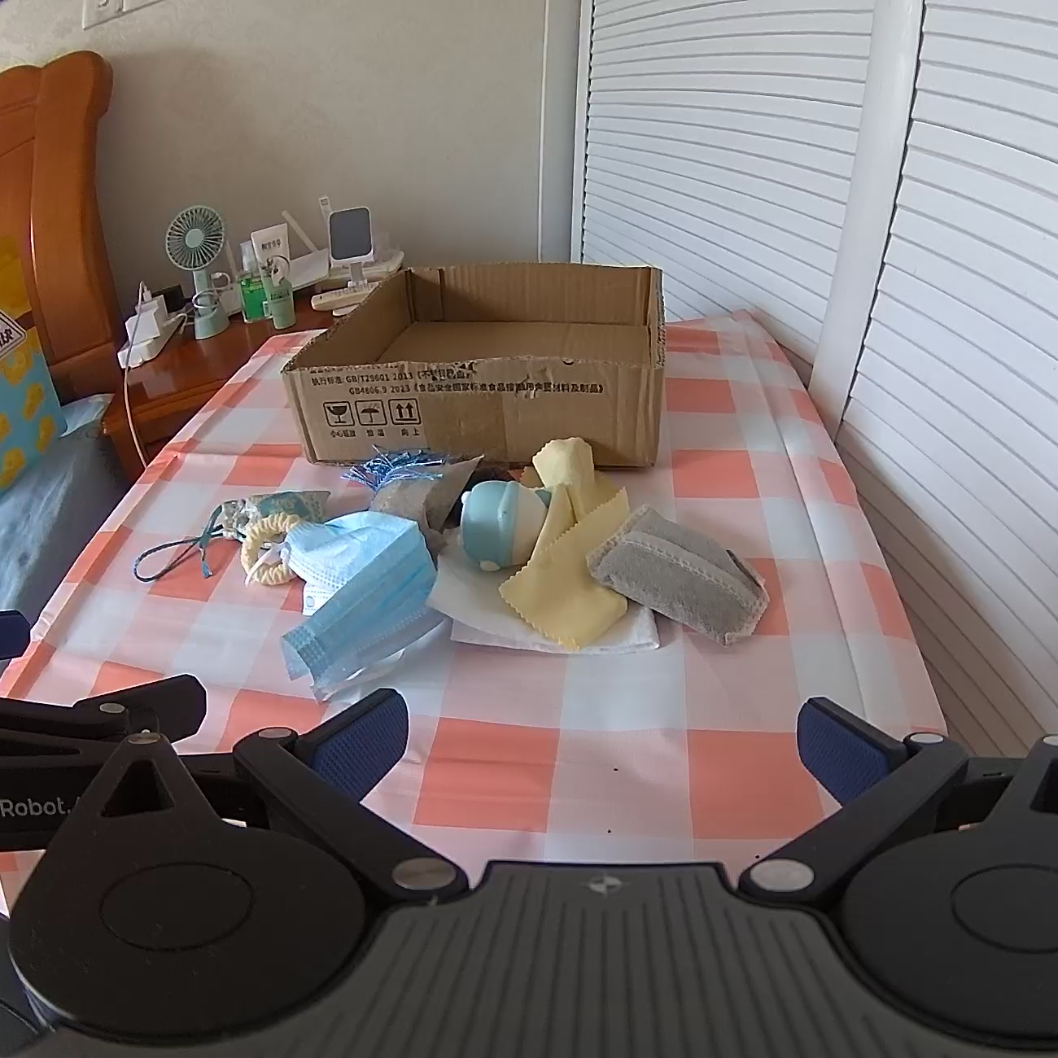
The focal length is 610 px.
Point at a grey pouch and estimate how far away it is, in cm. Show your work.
Location: (658, 563)
Opposite edges: (609, 538), (763, 614)
Size in pixels = sqrt((763 - 609)^2 + (614 - 538)^2) = 172 px
Real size: about 9.0 cm
Distance = focal length * real size / size in pixels = 610 * 9.0 / 172 = 31.9 cm
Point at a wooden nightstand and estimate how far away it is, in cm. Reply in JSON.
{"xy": [170, 387], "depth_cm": 61.9}
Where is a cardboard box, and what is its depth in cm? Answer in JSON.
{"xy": [545, 369], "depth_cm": 34.3}
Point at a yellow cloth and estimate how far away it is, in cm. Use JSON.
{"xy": [554, 592], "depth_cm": 29.6}
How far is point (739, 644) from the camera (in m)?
0.292
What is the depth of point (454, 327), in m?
0.548
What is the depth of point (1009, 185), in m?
0.267
